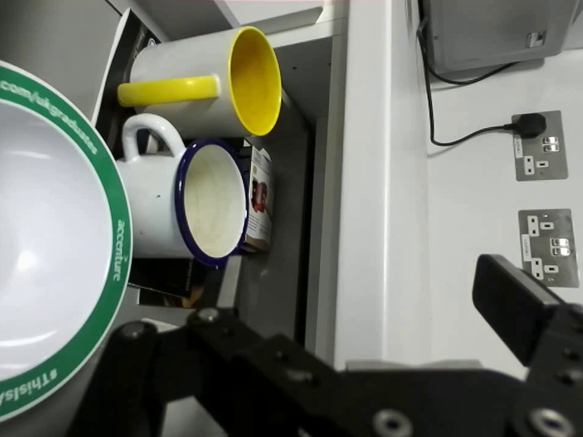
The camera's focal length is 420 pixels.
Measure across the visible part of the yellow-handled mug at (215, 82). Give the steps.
True size ≈ 13.3 cm
Opposite edges: (119, 86), (280, 80)
Size in pixels = √((280 − 119)² + (86 − 80)²) = 161 px
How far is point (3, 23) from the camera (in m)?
0.242
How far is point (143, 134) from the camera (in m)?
0.342
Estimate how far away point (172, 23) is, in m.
0.354
